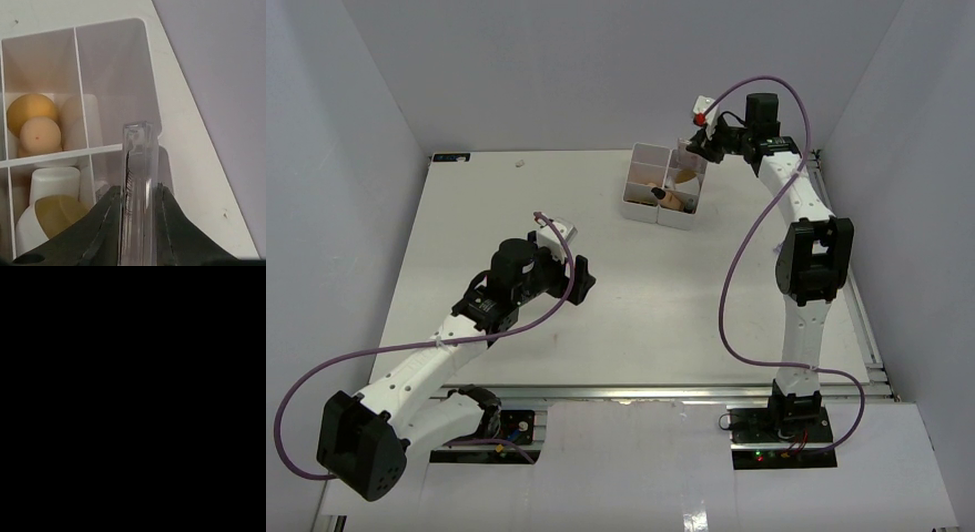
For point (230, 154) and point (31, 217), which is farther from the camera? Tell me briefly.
I'd go with point (230, 154).
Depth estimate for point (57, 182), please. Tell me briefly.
I'd say 24.5 cm.
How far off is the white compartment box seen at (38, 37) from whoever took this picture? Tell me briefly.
26.9 cm, roughly.
